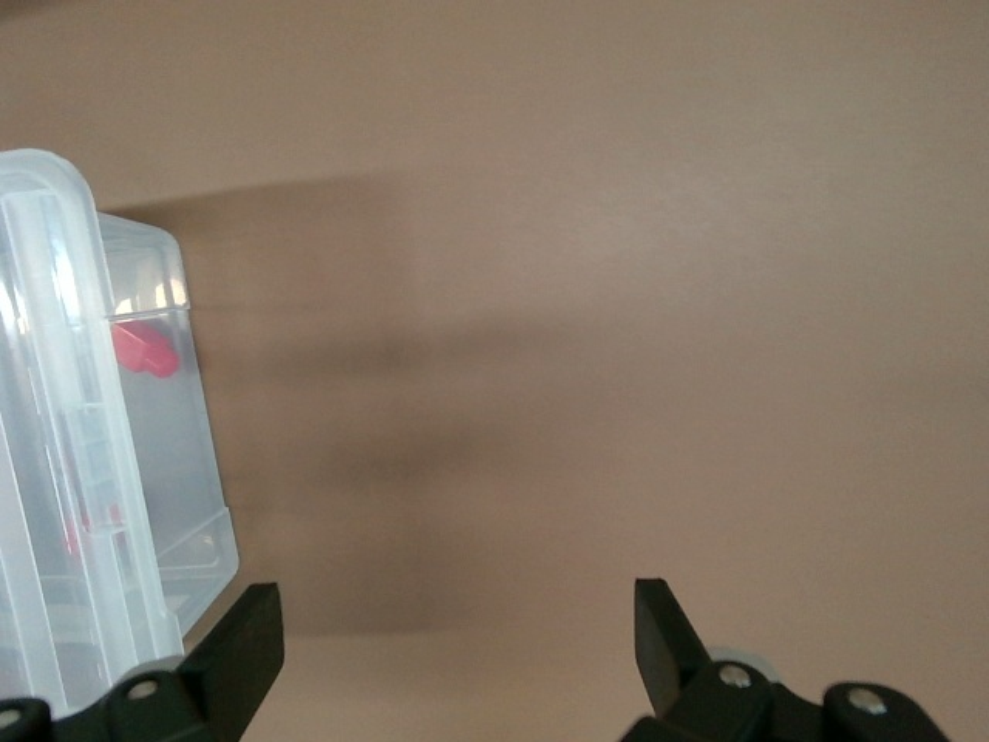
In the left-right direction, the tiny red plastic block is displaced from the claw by 10.9 inches left.
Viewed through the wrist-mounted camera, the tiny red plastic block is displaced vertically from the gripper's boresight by 1.7 inches up.
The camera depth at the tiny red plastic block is 19.2 inches.
